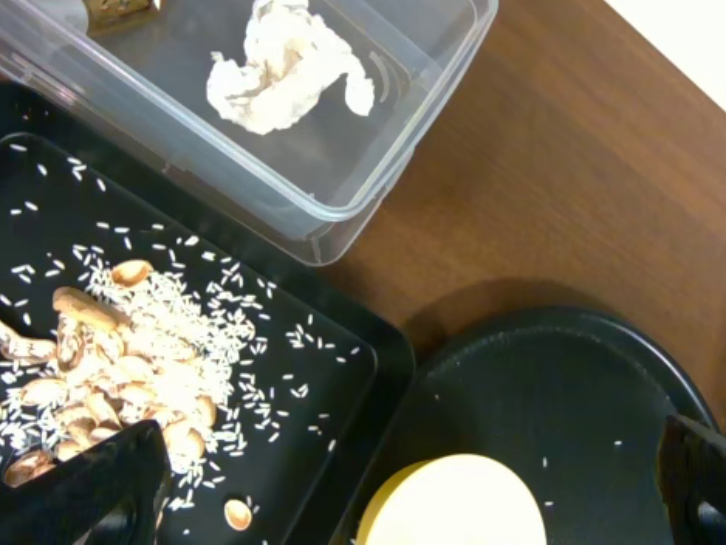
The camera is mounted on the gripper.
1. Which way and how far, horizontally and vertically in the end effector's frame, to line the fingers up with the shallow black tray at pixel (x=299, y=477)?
left 0.069 metres, then down 0.172 metres
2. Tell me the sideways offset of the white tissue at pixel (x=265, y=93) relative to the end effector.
left 0.088 metres
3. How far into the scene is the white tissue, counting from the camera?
0.292 metres
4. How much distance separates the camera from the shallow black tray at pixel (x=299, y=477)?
0.300 metres
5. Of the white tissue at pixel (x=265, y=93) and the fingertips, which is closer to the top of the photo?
the white tissue at pixel (x=265, y=93)
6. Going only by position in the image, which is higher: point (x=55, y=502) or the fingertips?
the fingertips
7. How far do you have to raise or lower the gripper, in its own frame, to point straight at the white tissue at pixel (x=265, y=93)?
up 0.035 metres
